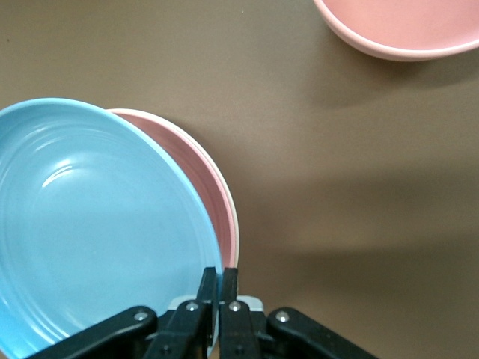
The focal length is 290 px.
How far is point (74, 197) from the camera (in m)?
0.170
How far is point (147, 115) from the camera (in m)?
0.222
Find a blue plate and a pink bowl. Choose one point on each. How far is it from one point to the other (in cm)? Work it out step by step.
Blue plate: pixel (107, 233), depth ~ 17.3 cm
Pink bowl: pixel (191, 157), depth ~ 21.4 cm
Difference in the image plane ~ 6.6 cm
Depth difference = 21.4 - 17.3 = 4.1 cm
Total distance = sqrt(difference in the image plane**2 + depth difference**2) = sqrt(6.6**2 + 4.1**2) = 7.8 cm
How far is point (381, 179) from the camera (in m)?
0.210
